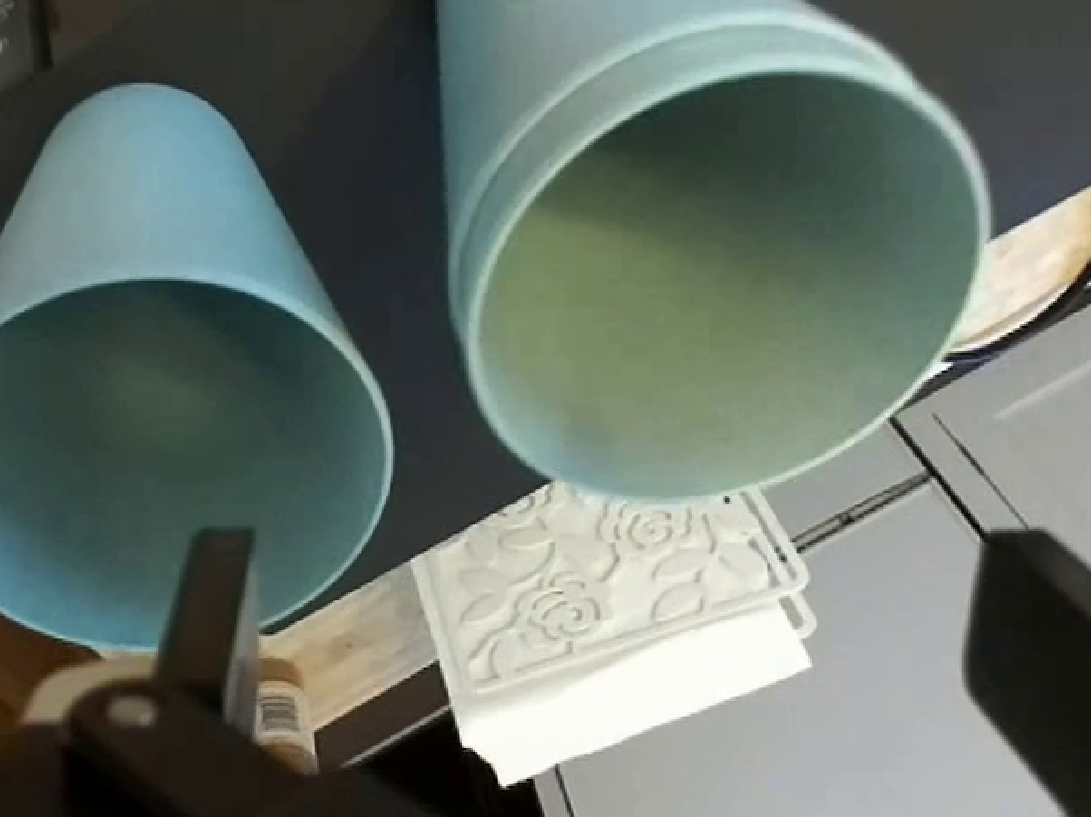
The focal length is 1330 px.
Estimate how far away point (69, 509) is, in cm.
29.0
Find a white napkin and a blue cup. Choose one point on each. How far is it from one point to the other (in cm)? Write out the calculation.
White napkin: at (615, 605), depth ≈ 59.1 cm
Blue cup: at (154, 403), depth ≈ 32.5 cm
Difference across the image ≈ 18.4 cm
Depth difference = 59.1 − 32.5 = 26.6 cm
Distance = √(difference across the image² + depth difference²) = √(18.4² + 26.6²) = 32.3 cm
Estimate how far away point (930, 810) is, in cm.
145.2
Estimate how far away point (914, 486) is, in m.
1.740
